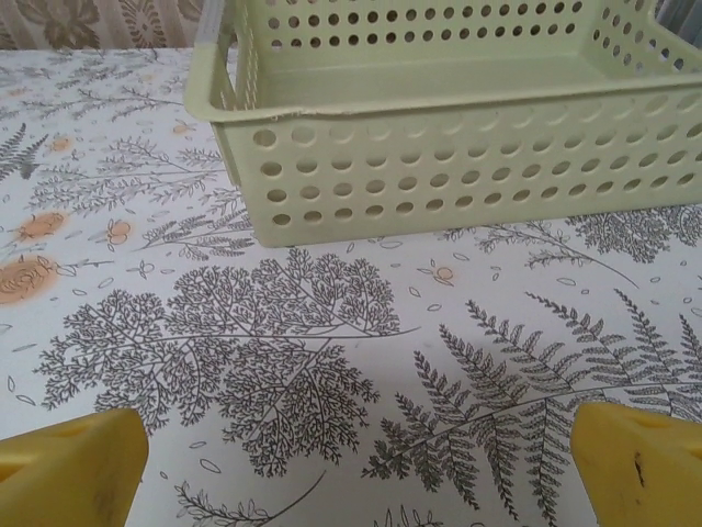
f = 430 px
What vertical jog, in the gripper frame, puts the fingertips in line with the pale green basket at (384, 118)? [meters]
0.05 m up.
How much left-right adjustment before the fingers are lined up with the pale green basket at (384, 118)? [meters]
0.01 m to the right.
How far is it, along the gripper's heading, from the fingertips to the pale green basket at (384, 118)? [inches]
4 in.
